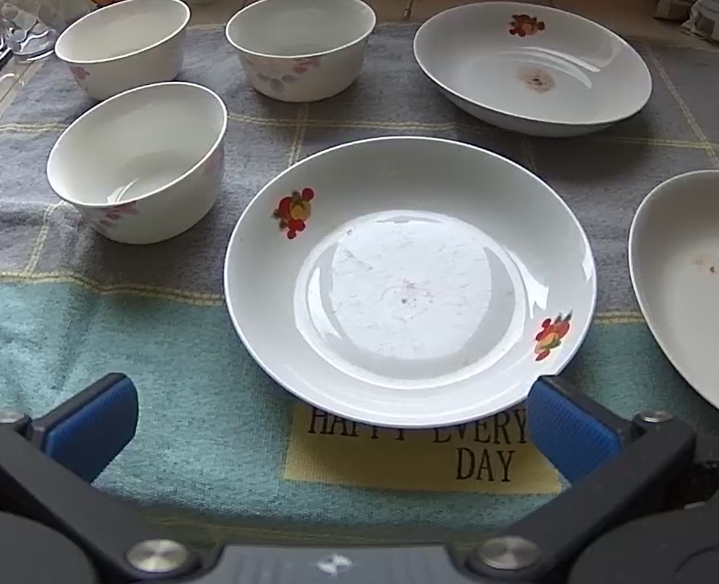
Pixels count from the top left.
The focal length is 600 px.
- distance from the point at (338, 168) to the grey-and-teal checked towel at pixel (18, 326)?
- The 3D distance between the point at (338, 168) and the grey-and-teal checked towel at pixel (18, 326) comes to 20.1 cm.
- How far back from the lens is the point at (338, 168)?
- From where the picture was taken, the point at (338, 168) is about 33.0 cm away.
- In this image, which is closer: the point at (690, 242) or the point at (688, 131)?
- Of the point at (688, 131) and the point at (690, 242), the one nearer the lens is the point at (690, 242).
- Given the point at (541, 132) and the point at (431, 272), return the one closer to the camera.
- From the camera's viewpoint, the closer of the point at (541, 132) and the point at (431, 272) is the point at (431, 272).
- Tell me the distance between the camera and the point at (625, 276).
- The depth at the point at (625, 276) is 30.9 cm.
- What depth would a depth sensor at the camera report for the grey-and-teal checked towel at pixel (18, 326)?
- The depth of the grey-and-teal checked towel at pixel (18, 326) is 29.1 cm.
